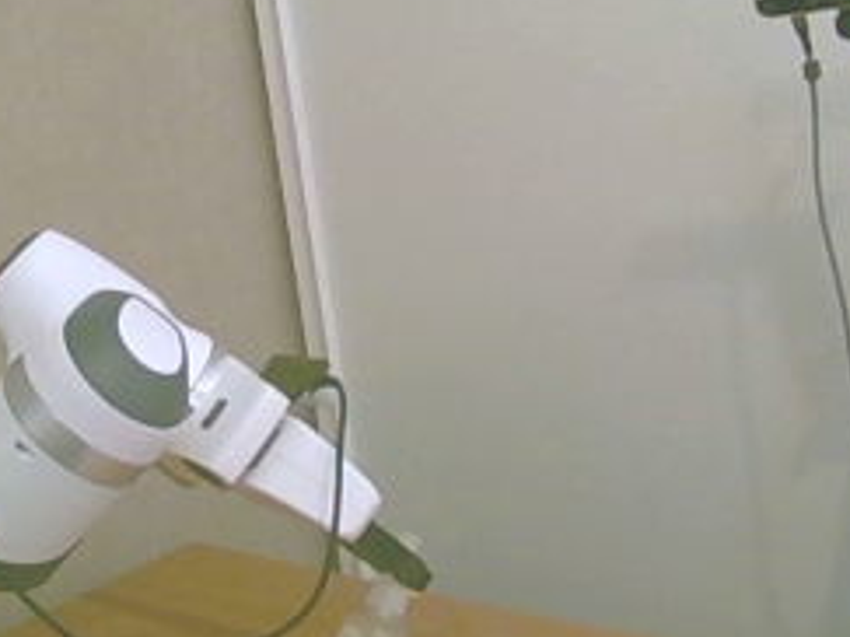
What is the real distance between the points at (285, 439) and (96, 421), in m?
0.128
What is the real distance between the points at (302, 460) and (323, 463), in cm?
1.3
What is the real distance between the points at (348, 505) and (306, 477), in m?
0.031
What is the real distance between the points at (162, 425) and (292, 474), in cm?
9.6
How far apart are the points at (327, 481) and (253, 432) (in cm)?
5.3
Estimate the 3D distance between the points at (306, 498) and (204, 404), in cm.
8.9
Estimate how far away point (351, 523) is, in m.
0.827
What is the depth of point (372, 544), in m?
0.920
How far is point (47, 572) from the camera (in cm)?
79.3
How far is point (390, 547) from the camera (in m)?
0.928
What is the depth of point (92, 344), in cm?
73.6
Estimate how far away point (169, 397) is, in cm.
75.4
